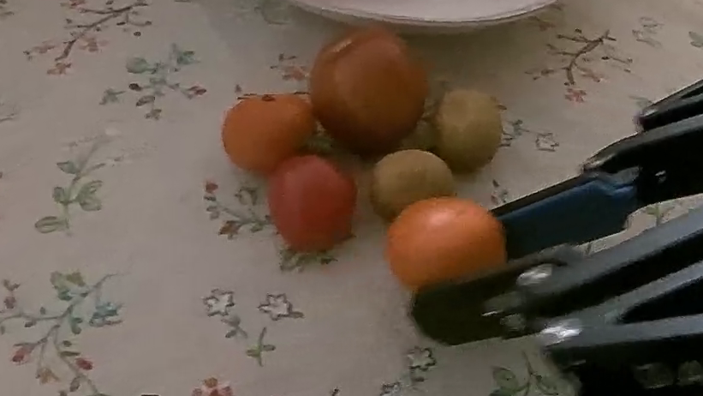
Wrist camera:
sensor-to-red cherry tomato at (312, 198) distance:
20 cm
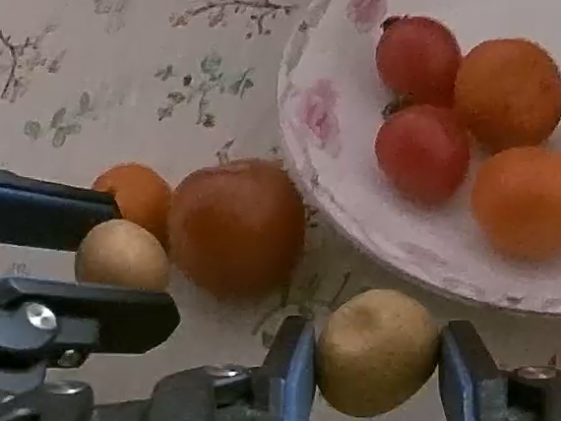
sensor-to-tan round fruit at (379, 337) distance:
14 cm
